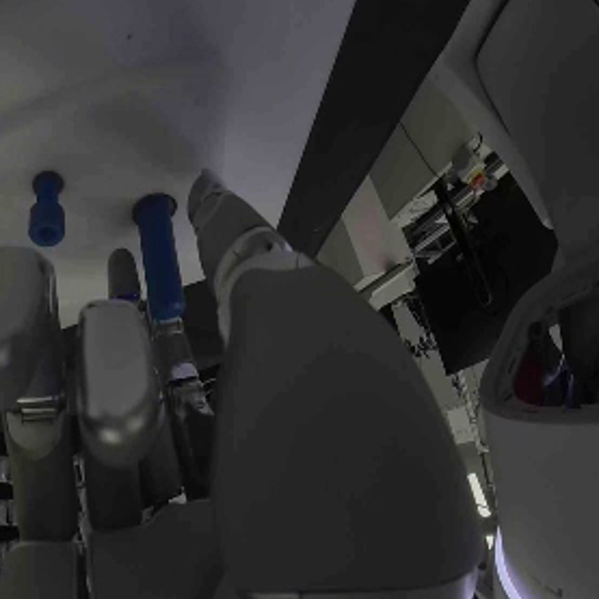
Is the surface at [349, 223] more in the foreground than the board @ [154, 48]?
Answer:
No.
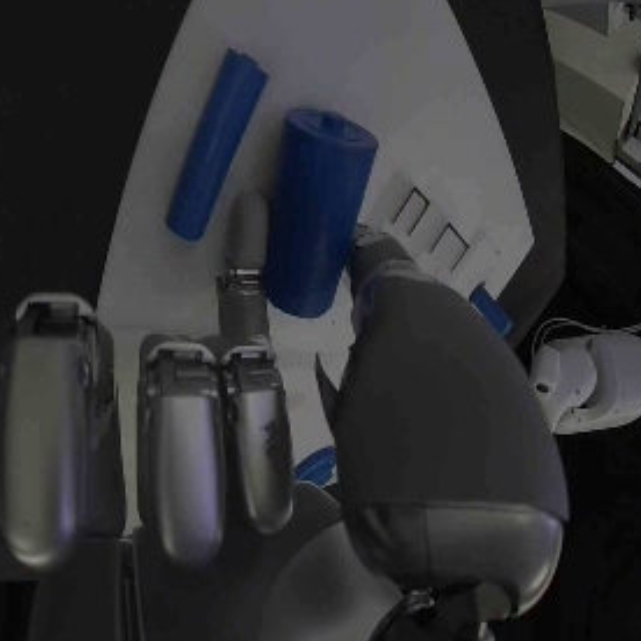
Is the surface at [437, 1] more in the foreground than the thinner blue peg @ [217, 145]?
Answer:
No.
